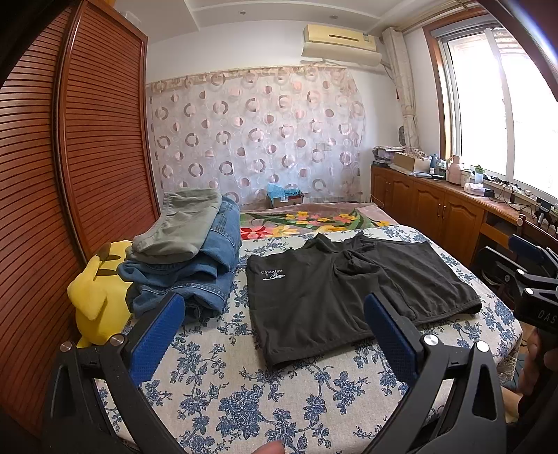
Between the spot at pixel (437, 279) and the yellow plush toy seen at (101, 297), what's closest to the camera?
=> spot at pixel (437, 279)
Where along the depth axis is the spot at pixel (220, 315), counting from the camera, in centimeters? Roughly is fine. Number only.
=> 31
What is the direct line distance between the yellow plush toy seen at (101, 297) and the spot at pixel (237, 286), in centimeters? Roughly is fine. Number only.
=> 43
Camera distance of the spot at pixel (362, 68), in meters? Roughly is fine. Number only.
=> 1.74
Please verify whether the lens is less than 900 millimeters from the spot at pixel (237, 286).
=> Yep.
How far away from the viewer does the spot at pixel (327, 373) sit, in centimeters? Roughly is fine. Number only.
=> 21
